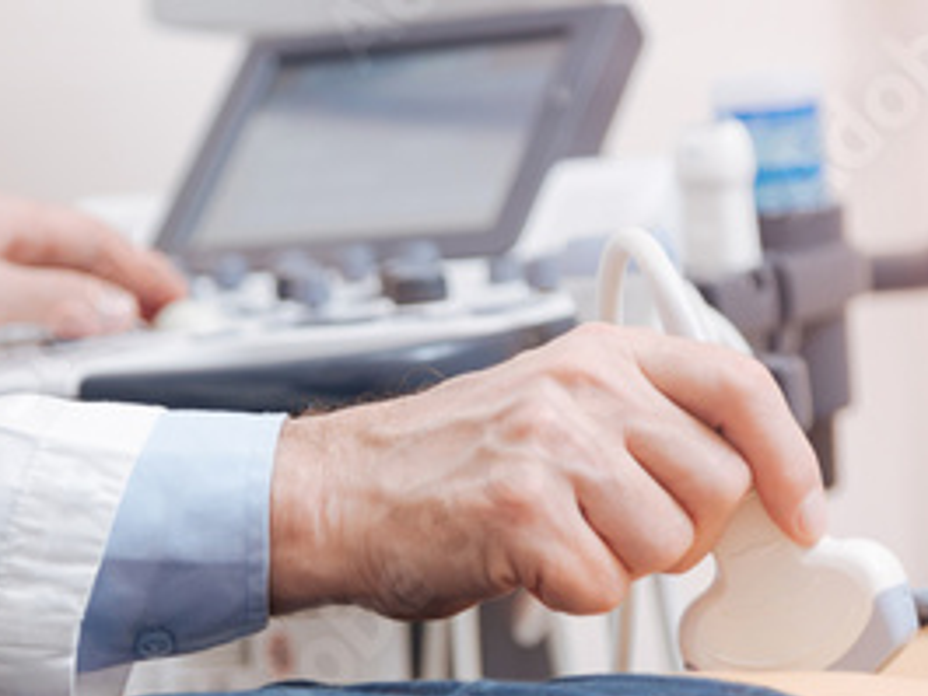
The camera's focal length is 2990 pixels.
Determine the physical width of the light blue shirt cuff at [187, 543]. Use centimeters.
Just about 6 cm.
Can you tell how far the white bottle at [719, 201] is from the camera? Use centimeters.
Maybe 158 cm.
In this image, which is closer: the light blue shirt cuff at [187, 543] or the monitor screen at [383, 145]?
The light blue shirt cuff is the nearer one.
